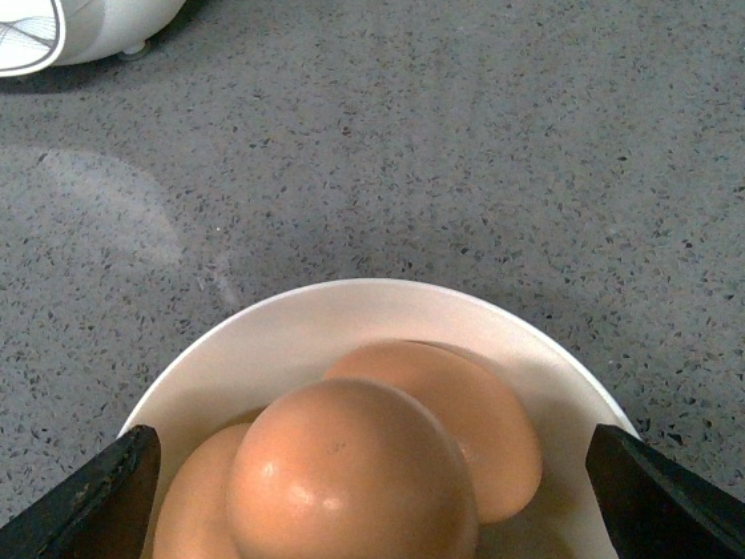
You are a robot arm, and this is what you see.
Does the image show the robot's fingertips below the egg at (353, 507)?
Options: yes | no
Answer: no
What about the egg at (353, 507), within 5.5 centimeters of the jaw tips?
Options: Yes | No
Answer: Yes
